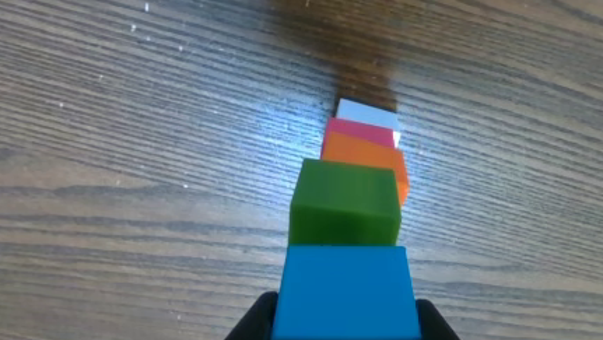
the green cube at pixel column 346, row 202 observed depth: 11.0 cm
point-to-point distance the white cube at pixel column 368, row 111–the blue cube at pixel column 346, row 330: 12.5 cm
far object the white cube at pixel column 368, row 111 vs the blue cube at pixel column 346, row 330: the white cube
